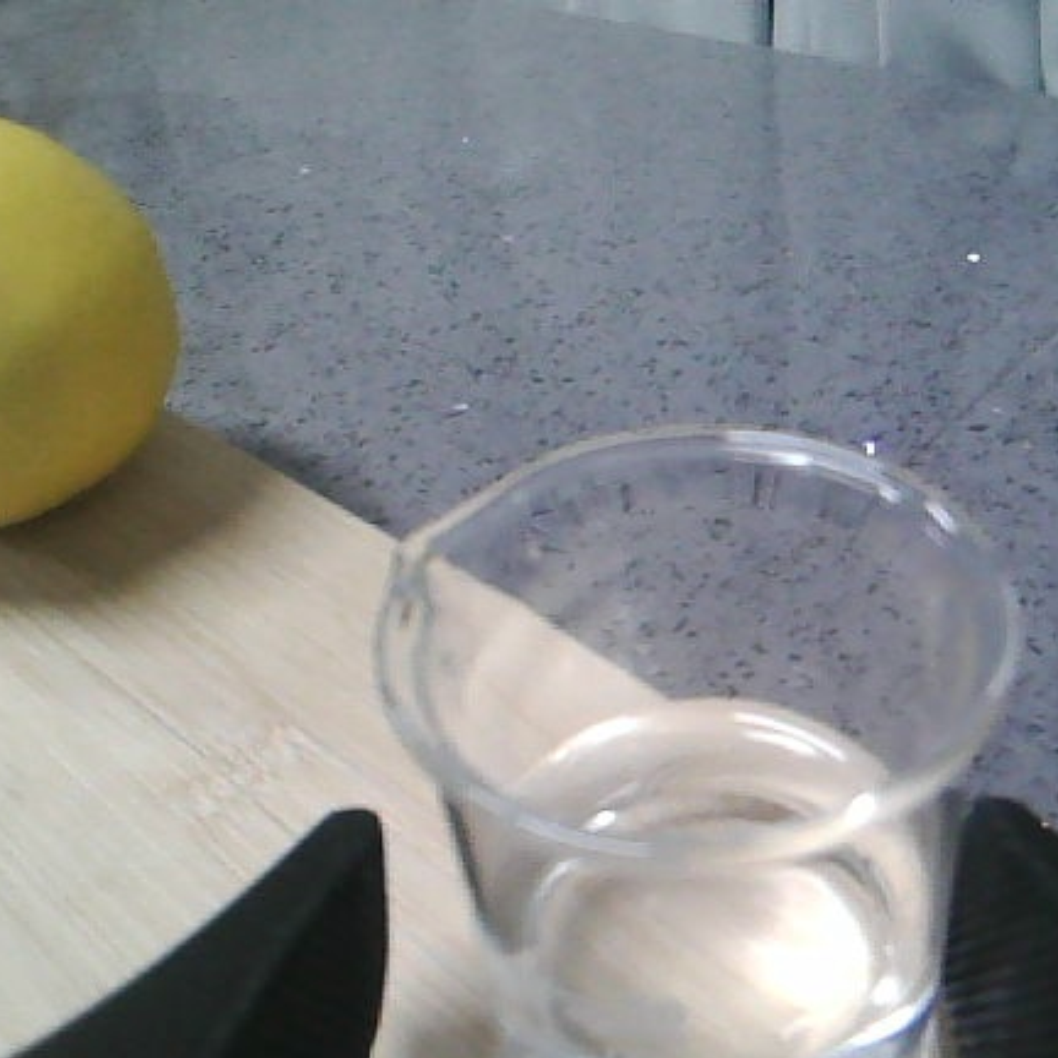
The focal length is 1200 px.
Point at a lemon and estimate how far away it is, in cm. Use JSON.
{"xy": [35, 331], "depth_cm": 17.2}
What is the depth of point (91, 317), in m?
0.180
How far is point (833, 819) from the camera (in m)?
0.131
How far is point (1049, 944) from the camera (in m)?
0.093
